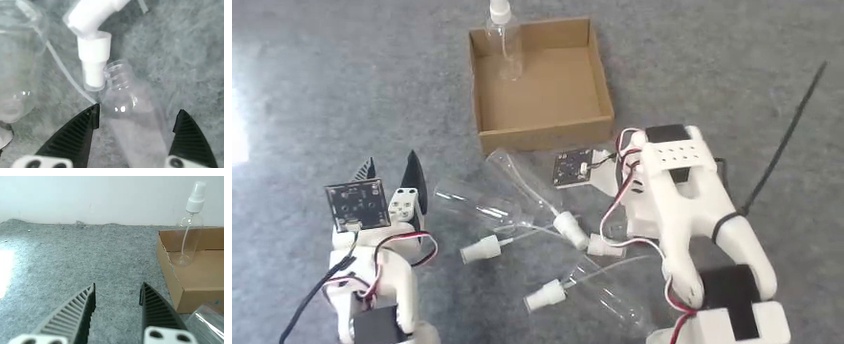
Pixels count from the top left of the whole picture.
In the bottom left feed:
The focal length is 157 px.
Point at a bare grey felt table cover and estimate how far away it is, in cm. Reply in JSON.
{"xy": [70, 253], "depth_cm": 45.2}
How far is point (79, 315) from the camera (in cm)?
9.0
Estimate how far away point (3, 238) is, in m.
0.531
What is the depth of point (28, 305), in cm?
32.3
